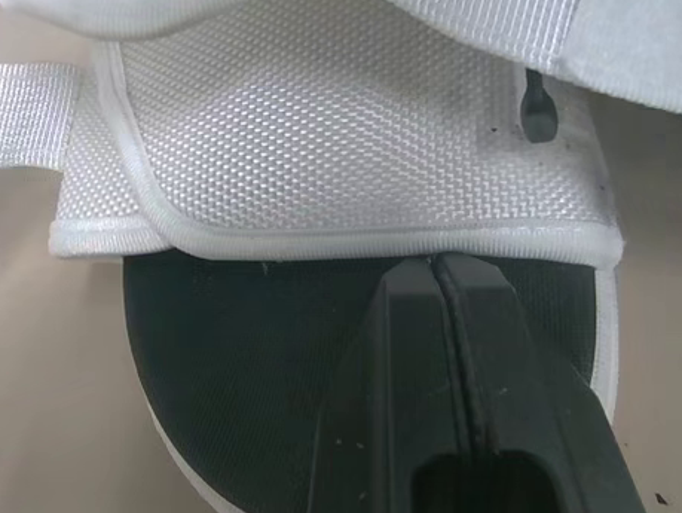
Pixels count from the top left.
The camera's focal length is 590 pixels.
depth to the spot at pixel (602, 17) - 75 millimeters.
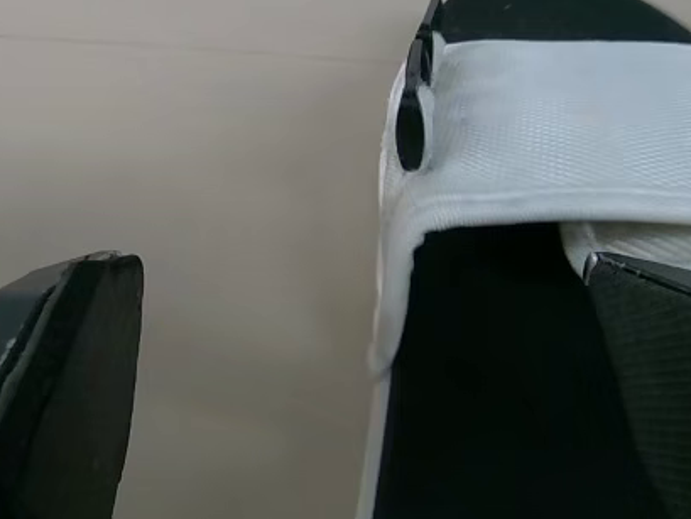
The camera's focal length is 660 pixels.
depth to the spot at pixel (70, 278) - 74 millimeters.
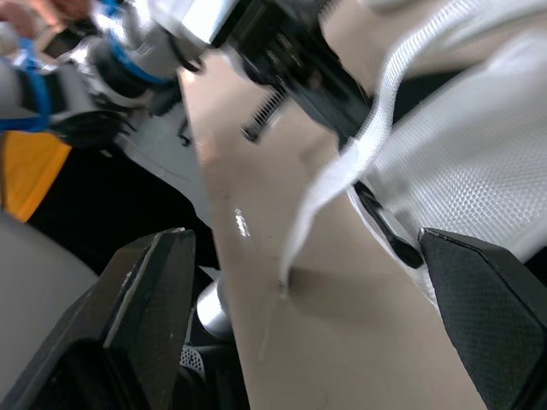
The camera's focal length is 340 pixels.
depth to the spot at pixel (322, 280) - 162 millimeters.
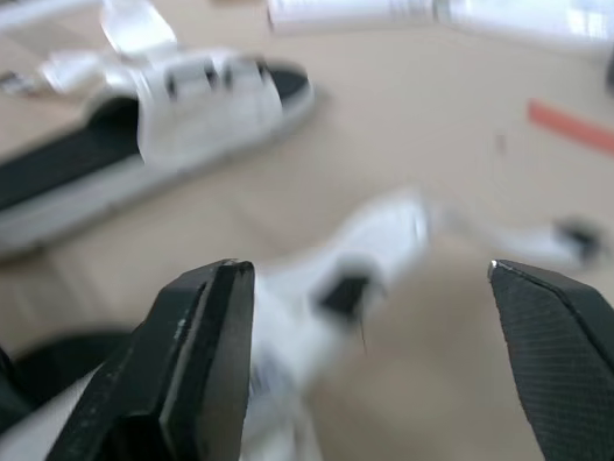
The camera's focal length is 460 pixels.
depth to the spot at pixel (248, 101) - 302 millimeters.
